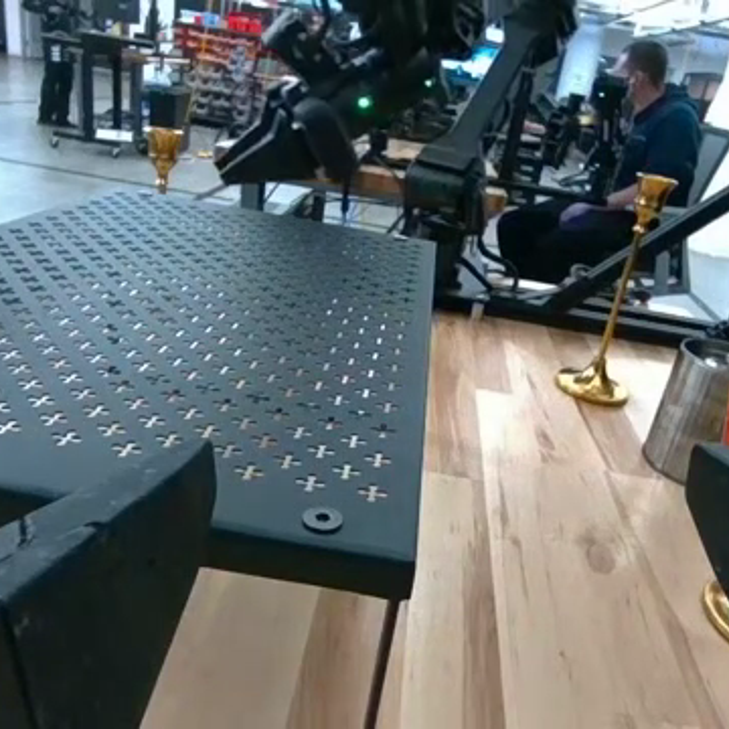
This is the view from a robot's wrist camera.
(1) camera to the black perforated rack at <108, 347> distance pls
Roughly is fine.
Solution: 22 centimeters.
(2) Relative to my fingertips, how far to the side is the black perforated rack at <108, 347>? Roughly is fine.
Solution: Left 11 centimeters.
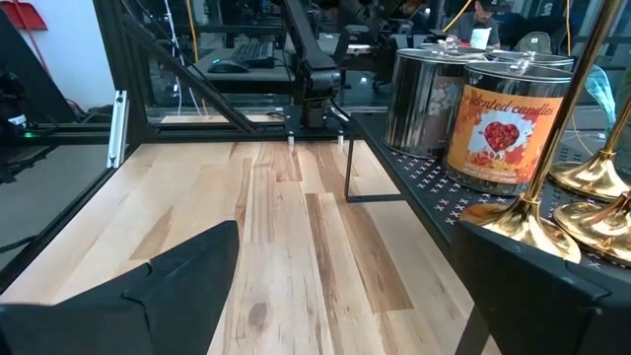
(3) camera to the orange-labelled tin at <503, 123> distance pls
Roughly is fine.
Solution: 23 centimeters.
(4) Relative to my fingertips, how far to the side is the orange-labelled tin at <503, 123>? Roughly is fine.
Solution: Right 12 centimeters.
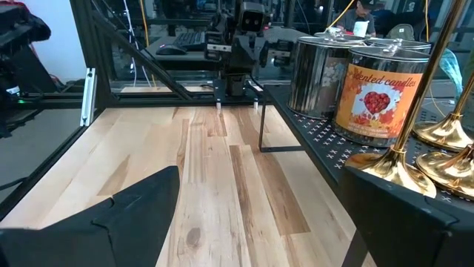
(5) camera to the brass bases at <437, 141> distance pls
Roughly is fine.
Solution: 25 centimeters.
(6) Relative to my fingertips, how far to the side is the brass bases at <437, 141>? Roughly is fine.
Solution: Right 20 centimeters.
